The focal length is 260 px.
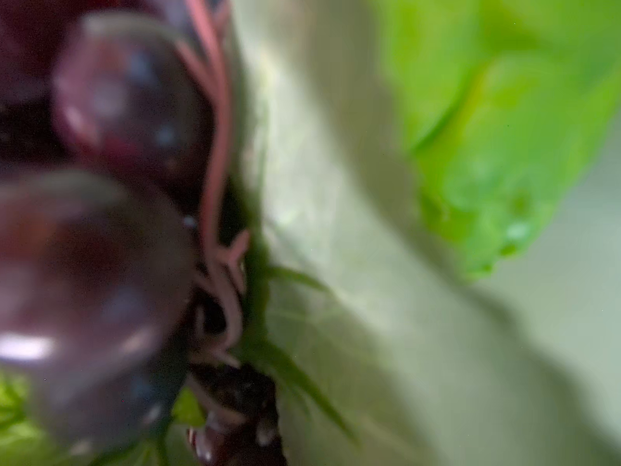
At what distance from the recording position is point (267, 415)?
70 mm

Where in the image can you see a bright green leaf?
(505, 141)

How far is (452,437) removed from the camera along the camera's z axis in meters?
0.059

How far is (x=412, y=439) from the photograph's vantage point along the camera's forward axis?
5.6cm

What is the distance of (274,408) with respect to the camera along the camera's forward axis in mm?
72

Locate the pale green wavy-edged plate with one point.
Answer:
(363,282)
